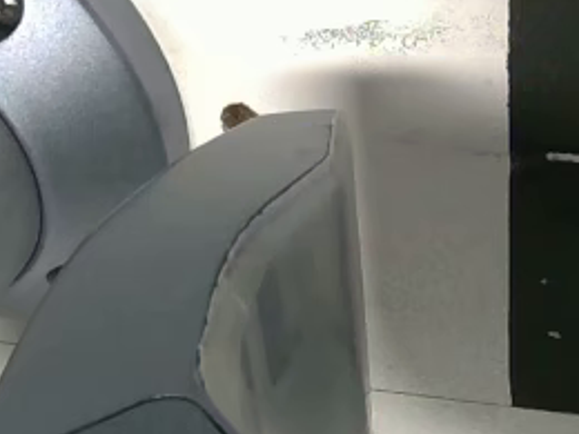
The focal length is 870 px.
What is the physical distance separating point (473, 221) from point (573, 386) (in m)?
0.05

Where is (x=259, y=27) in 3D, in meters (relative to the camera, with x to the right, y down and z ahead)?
(-0.005, -0.034, 0.158)

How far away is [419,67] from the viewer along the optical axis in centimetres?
15.3

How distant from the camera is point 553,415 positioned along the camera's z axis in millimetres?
196

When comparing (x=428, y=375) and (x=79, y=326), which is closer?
(x=79, y=326)

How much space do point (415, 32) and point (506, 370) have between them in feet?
0.27

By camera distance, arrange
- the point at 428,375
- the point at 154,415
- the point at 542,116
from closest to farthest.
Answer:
the point at 154,415 < the point at 542,116 < the point at 428,375

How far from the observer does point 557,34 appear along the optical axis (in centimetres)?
14.2

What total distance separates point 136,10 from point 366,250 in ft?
0.22

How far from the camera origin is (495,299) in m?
0.18

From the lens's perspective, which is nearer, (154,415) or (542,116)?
(154,415)

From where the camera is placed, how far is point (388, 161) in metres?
0.17

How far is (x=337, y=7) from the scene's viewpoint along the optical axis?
0.15 metres

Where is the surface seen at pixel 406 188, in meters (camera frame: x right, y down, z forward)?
(0.023, -0.006, 0.170)

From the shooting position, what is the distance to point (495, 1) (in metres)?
0.14

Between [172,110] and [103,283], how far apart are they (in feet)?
0.28

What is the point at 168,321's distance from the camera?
83 millimetres

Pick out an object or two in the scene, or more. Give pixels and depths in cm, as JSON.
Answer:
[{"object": "straight black strip", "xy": [571, 43], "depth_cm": 14.2}]
